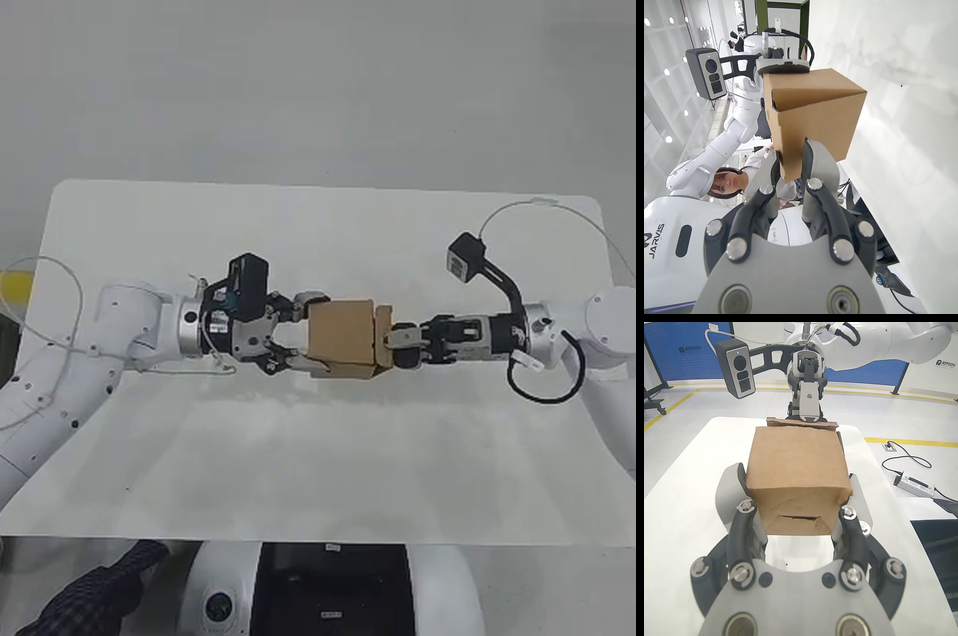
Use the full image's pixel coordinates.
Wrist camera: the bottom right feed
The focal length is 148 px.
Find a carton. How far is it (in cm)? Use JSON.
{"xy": [798, 467], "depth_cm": 10.9}
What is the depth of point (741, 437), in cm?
49.9
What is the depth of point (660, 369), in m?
2.434
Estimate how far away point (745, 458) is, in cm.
42.7
